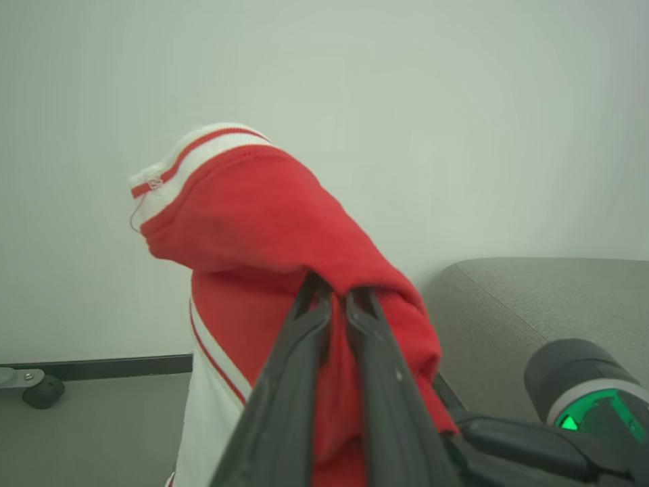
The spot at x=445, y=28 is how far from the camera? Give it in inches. 22.3 inches
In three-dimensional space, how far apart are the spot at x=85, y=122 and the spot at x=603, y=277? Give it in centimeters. 102.2 centimeters
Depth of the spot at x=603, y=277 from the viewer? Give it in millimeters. 667 millimeters
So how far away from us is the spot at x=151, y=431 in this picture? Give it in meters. 0.594 meters
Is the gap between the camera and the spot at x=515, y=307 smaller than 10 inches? No
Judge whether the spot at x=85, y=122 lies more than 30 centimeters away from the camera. Yes
